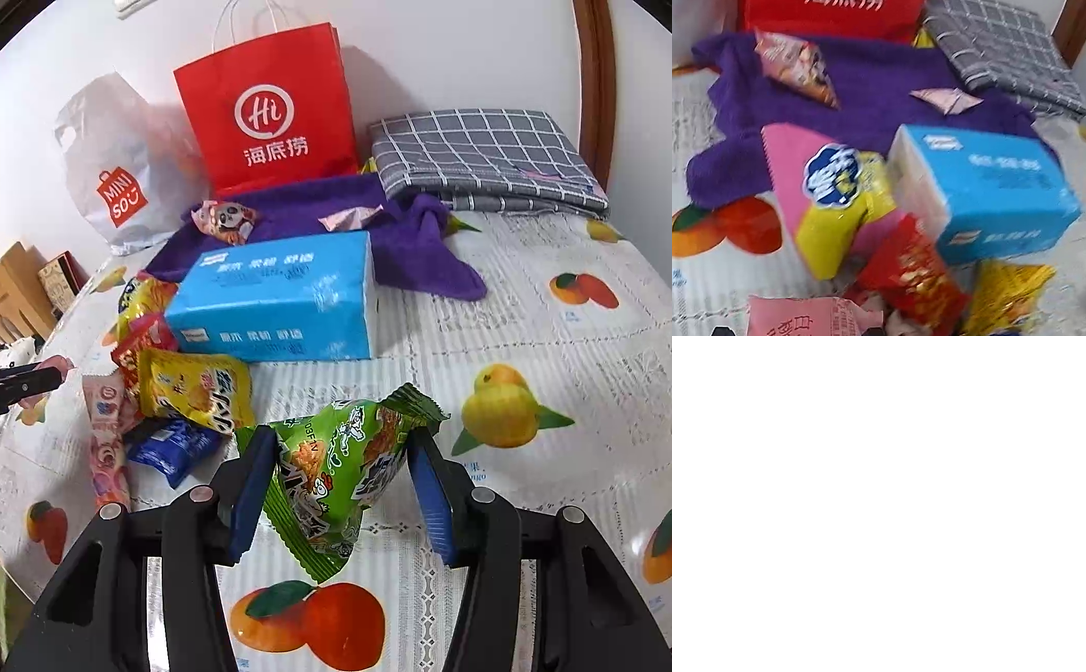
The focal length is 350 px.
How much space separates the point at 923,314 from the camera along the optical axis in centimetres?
17.6

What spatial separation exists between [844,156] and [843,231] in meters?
0.042

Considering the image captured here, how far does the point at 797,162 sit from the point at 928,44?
0.357 meters

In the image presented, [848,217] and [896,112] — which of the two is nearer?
[848,217]

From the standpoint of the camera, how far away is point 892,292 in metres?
0.174

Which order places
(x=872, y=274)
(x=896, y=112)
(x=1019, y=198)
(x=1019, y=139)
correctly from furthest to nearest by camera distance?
(x=896, y=112) > (x=1019, y=139) > (x=1019, y=198) > (x=872, y=274)

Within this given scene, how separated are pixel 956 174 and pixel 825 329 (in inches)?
5.99

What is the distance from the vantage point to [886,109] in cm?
37.2

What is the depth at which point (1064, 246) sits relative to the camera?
12.37 inches

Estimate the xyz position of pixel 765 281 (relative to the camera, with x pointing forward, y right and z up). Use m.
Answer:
(0.195, -0.067, -0.068)

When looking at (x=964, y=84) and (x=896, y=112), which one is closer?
(x=896, y=112)

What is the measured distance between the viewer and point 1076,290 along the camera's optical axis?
0.276 meters

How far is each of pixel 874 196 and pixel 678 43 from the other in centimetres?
28.5

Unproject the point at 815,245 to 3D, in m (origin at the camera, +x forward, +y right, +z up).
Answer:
(0.183, -0.033, -0.041)

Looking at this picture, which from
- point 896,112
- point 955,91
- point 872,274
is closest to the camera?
point 872,274

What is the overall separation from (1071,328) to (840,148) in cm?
23.2

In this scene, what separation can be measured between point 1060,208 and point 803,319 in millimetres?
228

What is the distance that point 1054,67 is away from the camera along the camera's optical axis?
2.002 ft

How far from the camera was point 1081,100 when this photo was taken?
586mm

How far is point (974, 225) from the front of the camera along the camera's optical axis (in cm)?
22.1

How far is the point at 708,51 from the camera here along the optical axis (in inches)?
13.17

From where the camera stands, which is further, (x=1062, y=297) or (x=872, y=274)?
(x=1062, y=297)

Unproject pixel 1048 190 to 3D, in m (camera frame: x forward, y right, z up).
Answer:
(0.261, 0.137, -0.011)
